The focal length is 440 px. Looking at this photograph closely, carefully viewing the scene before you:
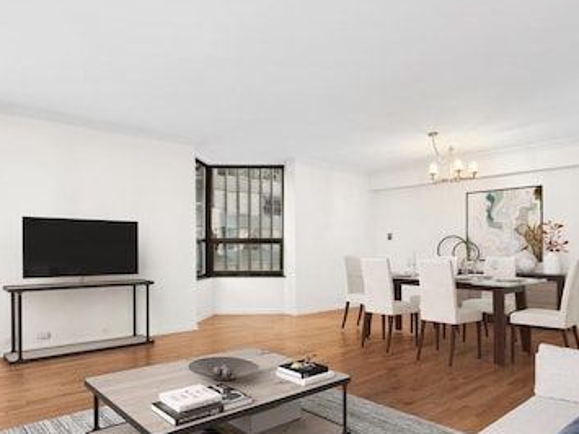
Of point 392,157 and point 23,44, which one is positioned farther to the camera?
point 392,157

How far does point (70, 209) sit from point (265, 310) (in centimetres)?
356

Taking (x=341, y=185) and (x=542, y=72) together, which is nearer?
(x=542, y=72)

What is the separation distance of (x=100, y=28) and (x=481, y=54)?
2.62m

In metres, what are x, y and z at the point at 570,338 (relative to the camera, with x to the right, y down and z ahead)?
(3.22, 1.46, 5.68)

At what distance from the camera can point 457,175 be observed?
527 cm

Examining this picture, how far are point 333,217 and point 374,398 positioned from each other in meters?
4.61

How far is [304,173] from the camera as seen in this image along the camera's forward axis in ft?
23.1

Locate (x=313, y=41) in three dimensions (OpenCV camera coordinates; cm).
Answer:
(13, -115, 305)

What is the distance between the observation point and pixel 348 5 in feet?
8.68

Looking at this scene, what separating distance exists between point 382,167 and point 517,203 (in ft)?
6.48

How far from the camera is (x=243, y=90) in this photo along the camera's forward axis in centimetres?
385

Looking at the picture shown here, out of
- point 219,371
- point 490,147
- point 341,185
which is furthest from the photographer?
point 341,185

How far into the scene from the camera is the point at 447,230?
284 inches

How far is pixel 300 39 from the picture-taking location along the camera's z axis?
3015 mm

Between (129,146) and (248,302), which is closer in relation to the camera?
(129,146)

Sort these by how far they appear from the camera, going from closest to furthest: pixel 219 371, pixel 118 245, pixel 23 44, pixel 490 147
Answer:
1. pixel 219 371
2. pixel 23 44
3. pixel 118 245
4. pixel 490 147

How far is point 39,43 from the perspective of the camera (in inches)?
109

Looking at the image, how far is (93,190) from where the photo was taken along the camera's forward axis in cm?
443

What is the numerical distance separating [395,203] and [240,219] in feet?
8.98

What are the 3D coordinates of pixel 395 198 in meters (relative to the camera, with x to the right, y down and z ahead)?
(1.72, -0.29, 7.92)

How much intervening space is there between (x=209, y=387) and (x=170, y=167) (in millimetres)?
3638

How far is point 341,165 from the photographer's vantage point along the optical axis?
24.3ft
